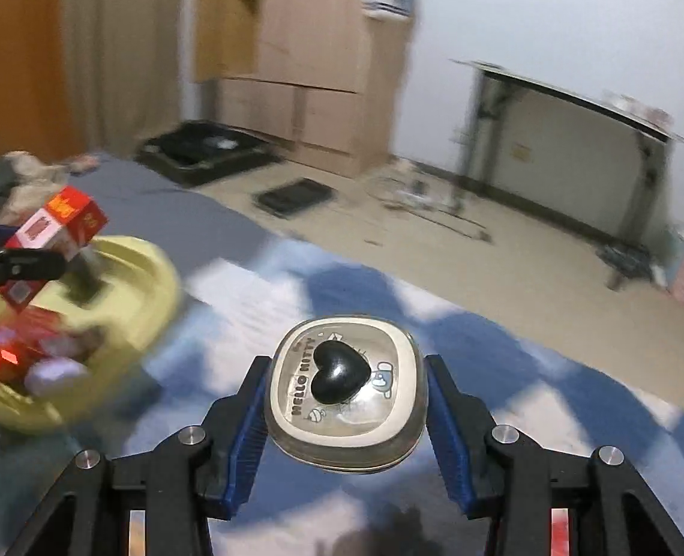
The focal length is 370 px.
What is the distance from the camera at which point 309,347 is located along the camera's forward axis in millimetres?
116

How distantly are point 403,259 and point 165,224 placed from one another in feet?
3.119

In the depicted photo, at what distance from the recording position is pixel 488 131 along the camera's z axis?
5.658 feet

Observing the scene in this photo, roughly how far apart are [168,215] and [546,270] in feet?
4.489

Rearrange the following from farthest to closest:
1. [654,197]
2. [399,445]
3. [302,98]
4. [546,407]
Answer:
[302,98]
[654,197]
[546,407]
[399,445]

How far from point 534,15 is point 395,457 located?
1986 millimetres

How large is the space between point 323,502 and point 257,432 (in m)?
0.192

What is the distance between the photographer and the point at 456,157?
1.911 m

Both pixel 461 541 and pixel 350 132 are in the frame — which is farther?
pixel 350 132

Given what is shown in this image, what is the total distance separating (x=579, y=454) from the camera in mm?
243

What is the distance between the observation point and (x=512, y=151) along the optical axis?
170.8 cm

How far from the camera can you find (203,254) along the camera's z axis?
0.469 meters

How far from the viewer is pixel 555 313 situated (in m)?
1.146

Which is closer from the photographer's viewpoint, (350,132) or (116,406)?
(116,406)

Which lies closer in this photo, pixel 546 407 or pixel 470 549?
pixel 470 549

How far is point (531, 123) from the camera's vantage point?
1577 millimetres

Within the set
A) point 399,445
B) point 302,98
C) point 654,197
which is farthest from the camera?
point 302,98

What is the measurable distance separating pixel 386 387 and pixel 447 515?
196mm

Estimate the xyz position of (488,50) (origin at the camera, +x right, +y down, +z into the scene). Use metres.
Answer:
(0.734, -1.137, 1.512)

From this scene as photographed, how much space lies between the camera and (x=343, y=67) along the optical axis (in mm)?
1720

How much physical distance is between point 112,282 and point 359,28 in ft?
5.721

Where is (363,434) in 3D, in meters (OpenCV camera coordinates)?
(0.006, 0.041, 0.093)

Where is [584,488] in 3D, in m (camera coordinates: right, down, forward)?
(0.050, 0.044, 0.056)
